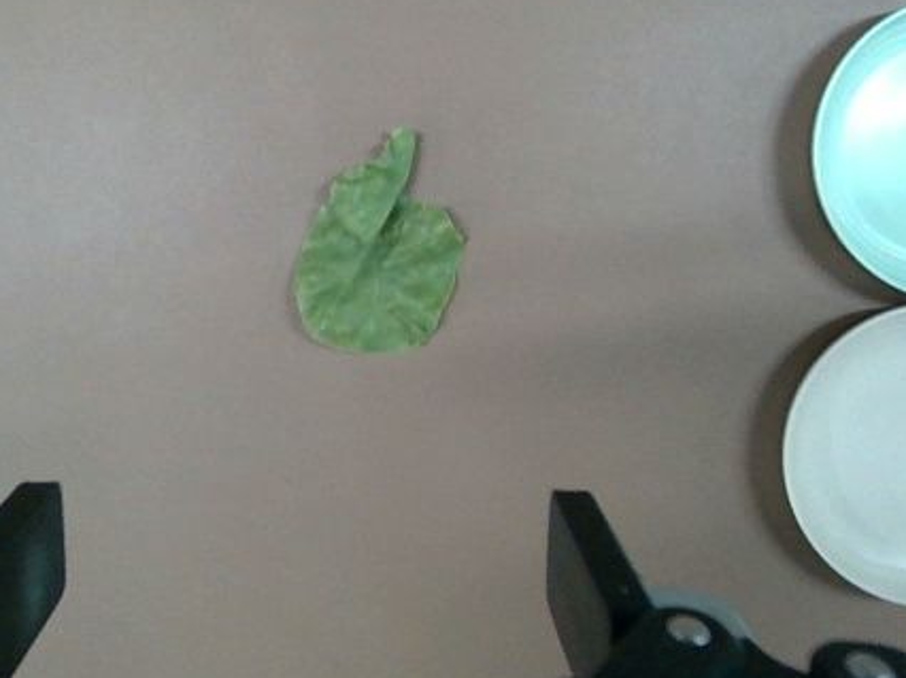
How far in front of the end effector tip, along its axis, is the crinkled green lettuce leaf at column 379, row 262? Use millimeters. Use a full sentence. Along the gripper's pointing direction, the crinkled green lettuce leaf at column 379, row 262 lies ahead of the fingertips by 383 mm.
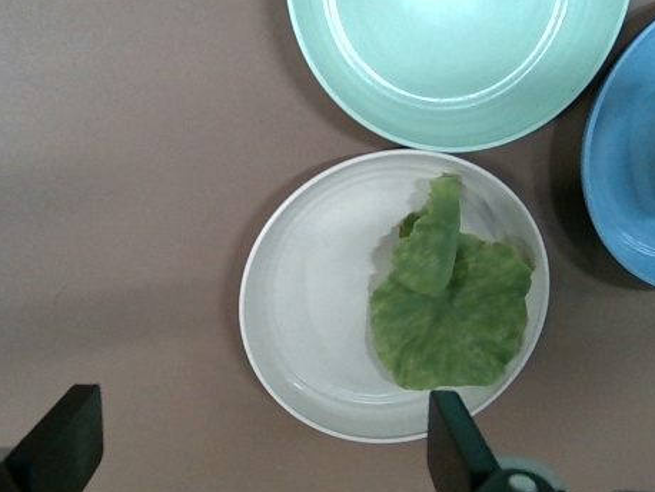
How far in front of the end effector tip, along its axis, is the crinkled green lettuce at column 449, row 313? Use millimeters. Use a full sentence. Along the gripper's pointing direction, the crinkled green lettuce at column 449, row 313 lies ahead of the fingertips by 199 mm.
